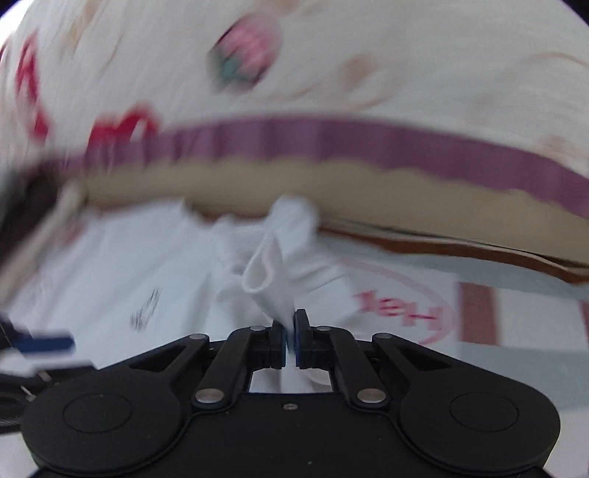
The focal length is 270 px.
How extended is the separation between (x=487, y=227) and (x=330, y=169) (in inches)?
7.22

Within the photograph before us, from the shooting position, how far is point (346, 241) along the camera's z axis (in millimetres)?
321

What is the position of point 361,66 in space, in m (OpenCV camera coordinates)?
(0.057, -0.158, 0.182)

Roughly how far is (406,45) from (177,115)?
246 millimetres

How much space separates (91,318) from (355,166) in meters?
0.330

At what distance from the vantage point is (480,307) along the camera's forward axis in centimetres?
23.5

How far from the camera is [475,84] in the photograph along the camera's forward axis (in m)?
0.153

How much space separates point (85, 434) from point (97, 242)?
16.27 inches

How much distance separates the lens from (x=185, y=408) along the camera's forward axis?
0.055 meters

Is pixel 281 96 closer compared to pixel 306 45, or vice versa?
pixel 306 45

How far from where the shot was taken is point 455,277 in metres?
0.265

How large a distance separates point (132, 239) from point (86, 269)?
0.087 meters

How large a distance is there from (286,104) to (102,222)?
364 mm

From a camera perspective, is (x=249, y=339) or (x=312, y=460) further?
(x=249, y=339)

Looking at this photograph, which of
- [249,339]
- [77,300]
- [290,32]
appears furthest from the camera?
[77,300]

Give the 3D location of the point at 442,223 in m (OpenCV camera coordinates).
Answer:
(0.163, -0.041, 0.267)

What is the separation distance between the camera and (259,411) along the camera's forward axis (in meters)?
0.054

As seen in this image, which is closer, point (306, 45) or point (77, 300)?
point (306, 45)

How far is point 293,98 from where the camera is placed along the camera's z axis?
0.725 ft

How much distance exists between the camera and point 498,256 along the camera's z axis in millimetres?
263

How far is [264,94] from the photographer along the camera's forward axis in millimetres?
225

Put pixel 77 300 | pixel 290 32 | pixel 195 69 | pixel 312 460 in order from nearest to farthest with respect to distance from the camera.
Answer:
pixel 312 460, pixel 290 32, pixel 195 69, pixel 77 300

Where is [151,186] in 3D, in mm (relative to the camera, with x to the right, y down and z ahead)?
(-208, -111, 369)
